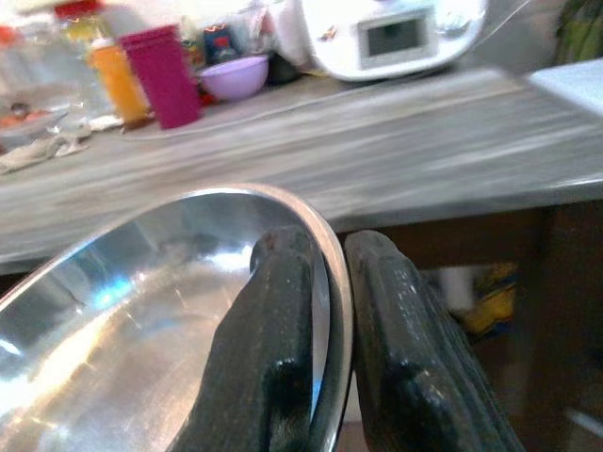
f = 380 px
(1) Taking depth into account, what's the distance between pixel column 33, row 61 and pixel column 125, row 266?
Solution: ~0.970 metres
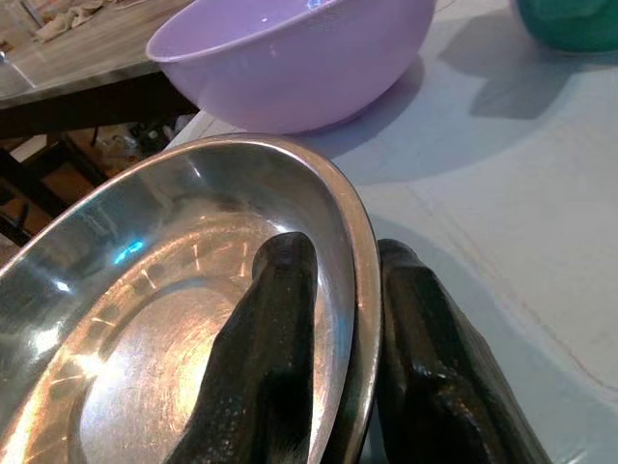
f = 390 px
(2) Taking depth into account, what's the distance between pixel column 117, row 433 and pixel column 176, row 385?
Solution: ~0.023 metres
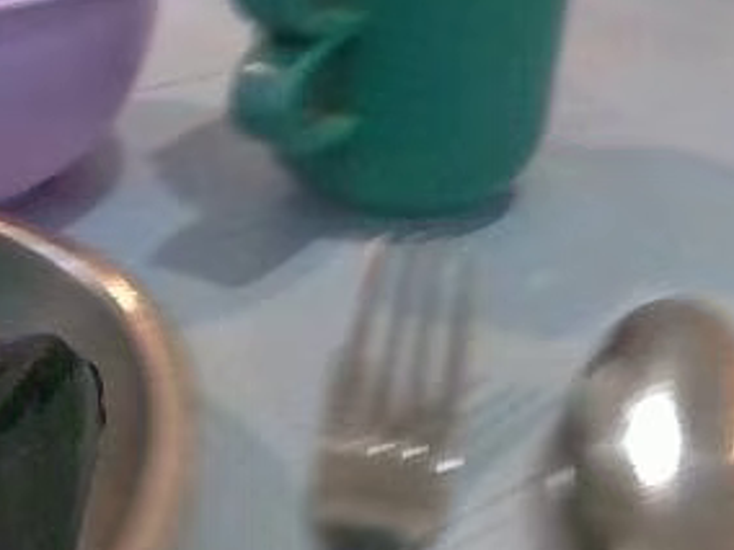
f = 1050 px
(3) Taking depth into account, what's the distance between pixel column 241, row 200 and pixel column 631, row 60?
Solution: ~0.180 metres
